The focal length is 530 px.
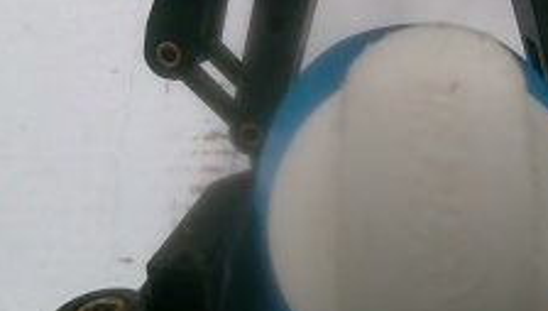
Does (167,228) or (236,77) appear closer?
(236,77)

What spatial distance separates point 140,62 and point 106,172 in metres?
0.076

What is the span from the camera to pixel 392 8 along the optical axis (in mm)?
339

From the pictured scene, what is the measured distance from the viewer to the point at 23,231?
368 millimetres

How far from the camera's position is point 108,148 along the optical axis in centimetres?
36.6

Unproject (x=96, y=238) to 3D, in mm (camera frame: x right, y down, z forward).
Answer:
(-110, 53, 354)

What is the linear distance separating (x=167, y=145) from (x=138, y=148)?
2.0cm

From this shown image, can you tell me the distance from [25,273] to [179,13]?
0.999 feet

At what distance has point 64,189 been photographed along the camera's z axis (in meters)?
0.367

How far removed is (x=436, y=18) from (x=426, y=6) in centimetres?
1.0

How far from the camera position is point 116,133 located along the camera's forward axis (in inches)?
14.47

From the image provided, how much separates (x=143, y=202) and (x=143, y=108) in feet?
0.201

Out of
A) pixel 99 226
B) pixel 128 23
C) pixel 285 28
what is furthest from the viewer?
pixel 128 23

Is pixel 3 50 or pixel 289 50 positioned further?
pixel 3 50

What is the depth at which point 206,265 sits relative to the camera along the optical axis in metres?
0.073

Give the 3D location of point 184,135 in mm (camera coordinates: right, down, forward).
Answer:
(-55, -12, 355)

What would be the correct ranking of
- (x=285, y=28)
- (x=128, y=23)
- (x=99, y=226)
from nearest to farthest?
1. (x=285, y=28)
2. (x=99, y=226)
3. (x=128, y=23)

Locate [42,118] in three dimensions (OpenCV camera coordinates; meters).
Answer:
(-0.151, -0.023, 0.383)

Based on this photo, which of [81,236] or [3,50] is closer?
[81,236]

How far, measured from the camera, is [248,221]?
0.285 feet

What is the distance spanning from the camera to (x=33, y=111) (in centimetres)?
38.6

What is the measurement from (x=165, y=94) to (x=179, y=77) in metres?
0.256

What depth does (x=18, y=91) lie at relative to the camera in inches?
15.45
